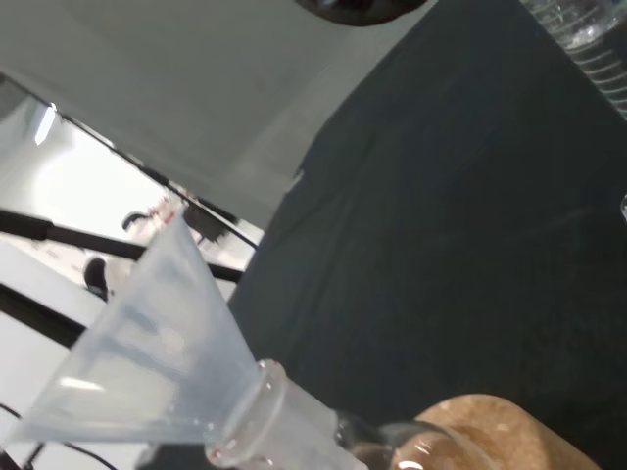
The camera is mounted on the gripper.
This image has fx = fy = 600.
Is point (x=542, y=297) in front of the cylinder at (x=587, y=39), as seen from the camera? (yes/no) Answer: no
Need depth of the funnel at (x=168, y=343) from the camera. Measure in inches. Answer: 5 inches
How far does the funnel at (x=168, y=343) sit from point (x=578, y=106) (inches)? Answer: 10 inches
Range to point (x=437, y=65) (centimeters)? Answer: 56 centimeters
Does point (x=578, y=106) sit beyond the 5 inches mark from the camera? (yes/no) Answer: yes
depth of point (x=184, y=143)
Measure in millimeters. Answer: 1891 millimeters
